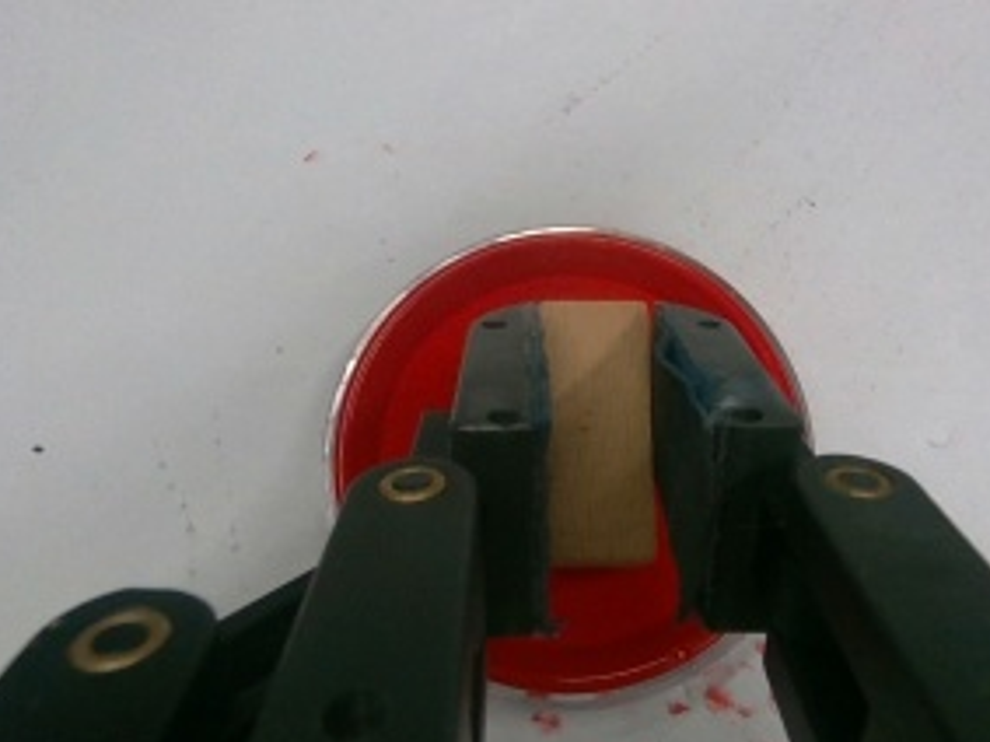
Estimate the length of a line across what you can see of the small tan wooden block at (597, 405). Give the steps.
Physical size ≈ 3.7 cm
Endpoints: (594, 301), (602, 563)
Size in pixels = √((602 - 594)² + (563 - 301)²) = 262 px
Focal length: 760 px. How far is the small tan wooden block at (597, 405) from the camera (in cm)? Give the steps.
Depth = focal length × physical size / size in pixels = 760 × 3.7 / 262 = 10.7 cm
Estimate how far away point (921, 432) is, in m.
0.137
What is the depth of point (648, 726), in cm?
12.7
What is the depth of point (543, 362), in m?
0.097
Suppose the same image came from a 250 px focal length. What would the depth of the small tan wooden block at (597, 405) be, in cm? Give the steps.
Depth = focal length × physical size / size in pixels = 250 × 3.7 / 262 = 3.5 cm
